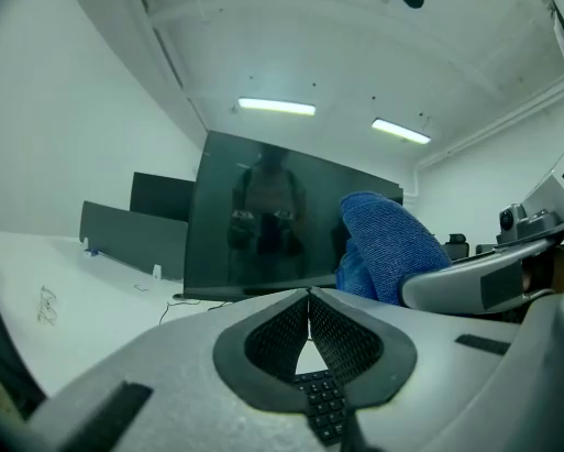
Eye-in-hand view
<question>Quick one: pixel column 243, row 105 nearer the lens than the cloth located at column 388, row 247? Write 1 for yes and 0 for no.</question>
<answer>0</answer>
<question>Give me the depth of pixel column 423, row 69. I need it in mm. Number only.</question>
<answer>1217</answer>
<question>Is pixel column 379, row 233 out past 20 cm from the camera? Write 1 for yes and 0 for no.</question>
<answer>0</answer>
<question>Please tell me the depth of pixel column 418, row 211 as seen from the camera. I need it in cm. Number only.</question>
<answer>335.6</answer>
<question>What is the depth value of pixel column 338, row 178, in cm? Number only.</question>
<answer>40.8</answer>
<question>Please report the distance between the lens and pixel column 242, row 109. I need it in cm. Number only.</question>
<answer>293.2</answer>
